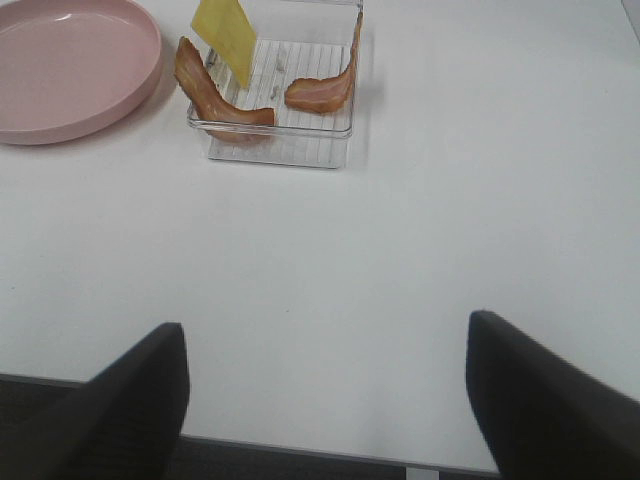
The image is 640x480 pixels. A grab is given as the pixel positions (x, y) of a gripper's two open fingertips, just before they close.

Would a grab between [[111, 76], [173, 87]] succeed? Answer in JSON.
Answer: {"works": false, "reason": "finger_hits_object"}

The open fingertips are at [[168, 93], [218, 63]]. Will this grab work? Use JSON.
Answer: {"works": false, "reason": "off_balance"}

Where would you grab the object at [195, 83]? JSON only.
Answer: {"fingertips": [[241, 163], [250, 95]]}

